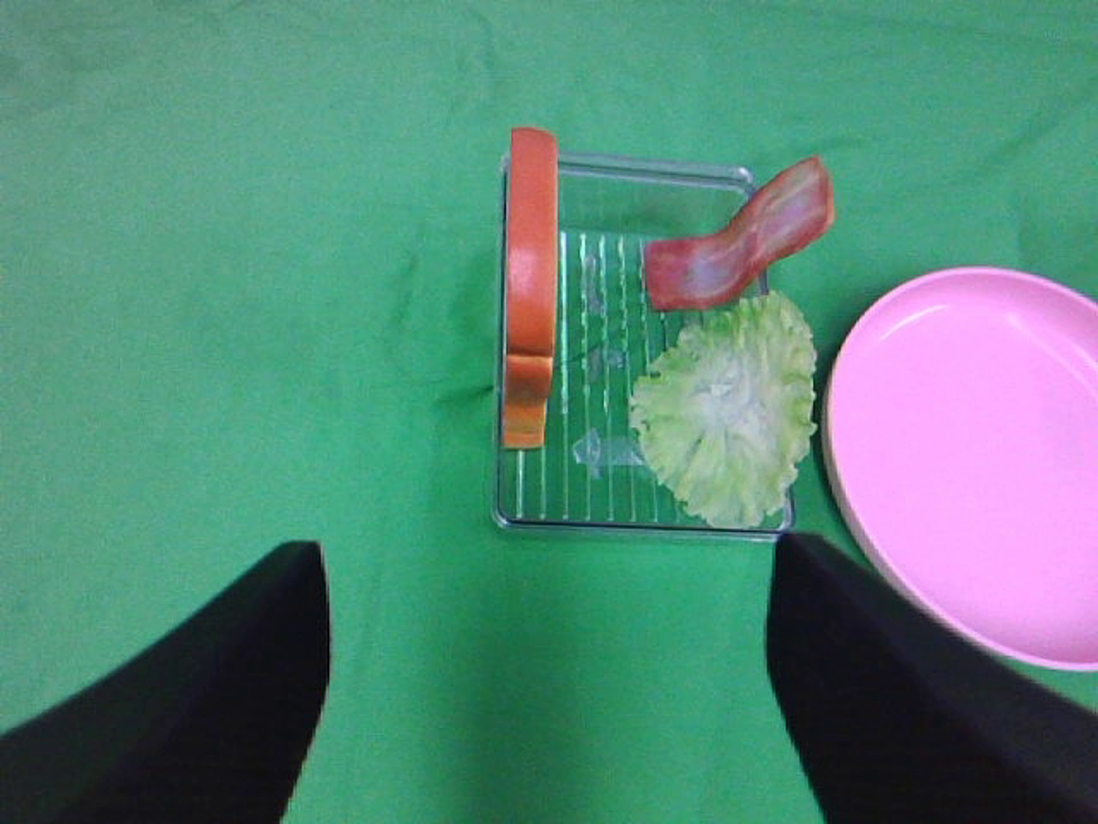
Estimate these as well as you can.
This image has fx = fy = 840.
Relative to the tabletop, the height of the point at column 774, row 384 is 5.4cm.
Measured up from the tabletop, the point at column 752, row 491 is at 3.1cm.
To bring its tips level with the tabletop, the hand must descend 27.5cm.
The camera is 39.7cm above the tabletop.
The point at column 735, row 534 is 1.7cm above the tabletop.
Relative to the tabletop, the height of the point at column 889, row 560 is 3.0cm.
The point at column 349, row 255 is 0.0cm above the tabletop.
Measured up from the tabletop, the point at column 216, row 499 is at 0.0cm.
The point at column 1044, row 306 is 2.5cm above the tabletop.
